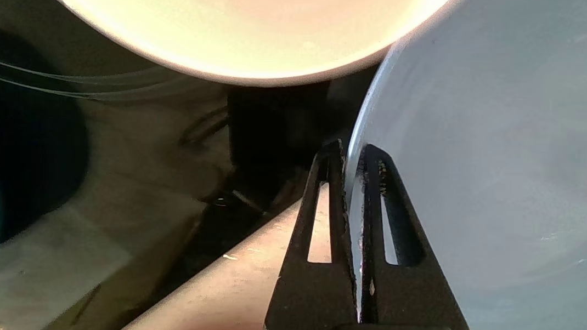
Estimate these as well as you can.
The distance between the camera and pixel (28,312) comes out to 202 millimeters.
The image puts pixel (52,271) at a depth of 195 millimeters.
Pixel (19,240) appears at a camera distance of 189 millimeters.
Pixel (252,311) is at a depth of 191 millimeters.
